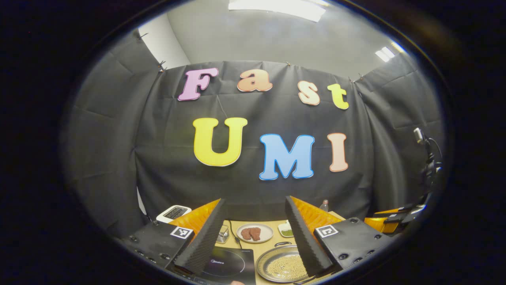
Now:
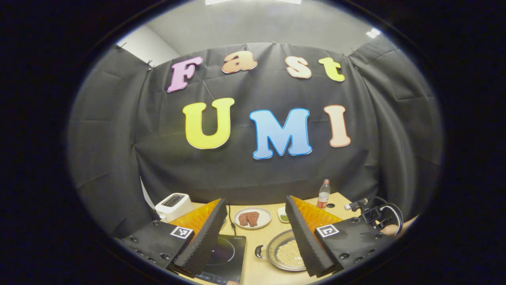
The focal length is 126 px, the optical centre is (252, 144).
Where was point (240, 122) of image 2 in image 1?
[250, 144]
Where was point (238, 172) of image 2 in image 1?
[243, 190]
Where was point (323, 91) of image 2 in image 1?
[329, 119]
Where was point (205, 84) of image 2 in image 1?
[219, 99]
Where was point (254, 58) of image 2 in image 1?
[269, 79]
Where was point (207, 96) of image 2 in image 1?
[220, 112]
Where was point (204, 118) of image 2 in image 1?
[215, 134]
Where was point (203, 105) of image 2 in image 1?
[215, 121]
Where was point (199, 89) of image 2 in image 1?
[212, 103]
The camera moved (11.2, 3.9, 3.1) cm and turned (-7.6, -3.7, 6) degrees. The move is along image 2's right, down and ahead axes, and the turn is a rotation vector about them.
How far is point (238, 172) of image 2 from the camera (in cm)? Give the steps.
Match in image 1: (243, 190)
Lens distortion: too large to triangulate
Depth ≈ 76.9 cm
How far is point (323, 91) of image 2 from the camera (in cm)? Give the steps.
Match in image 1: (329, 119)
Lens distortion: too large to triangulate
Depth ≈ 77.2 cm
